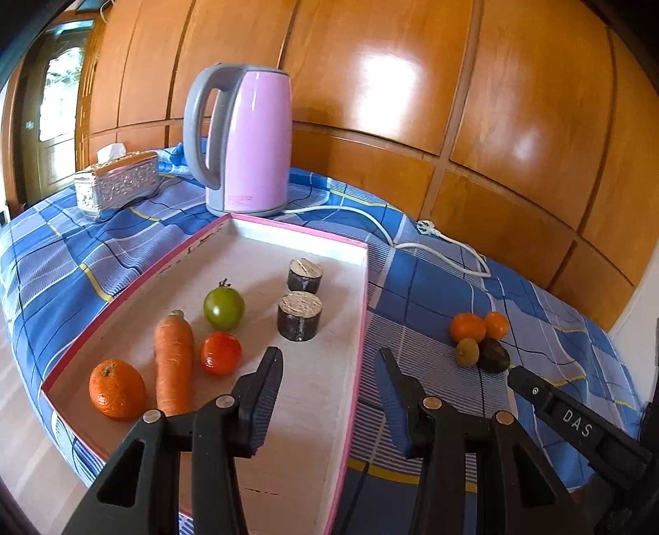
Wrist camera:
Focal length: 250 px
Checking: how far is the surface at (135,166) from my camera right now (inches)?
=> I'd estimate 13.4 inches.
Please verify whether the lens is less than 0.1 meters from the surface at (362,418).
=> nope
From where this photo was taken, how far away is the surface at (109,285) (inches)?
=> Estimated at 7.8 inches.
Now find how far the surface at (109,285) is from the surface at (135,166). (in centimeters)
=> Roughly 30.3 centimeters.
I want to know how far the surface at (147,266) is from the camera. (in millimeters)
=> The camera is 225 millimeters from the surface at (147,266).
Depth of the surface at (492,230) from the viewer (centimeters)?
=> Its depth is about 45.9 centimeters.
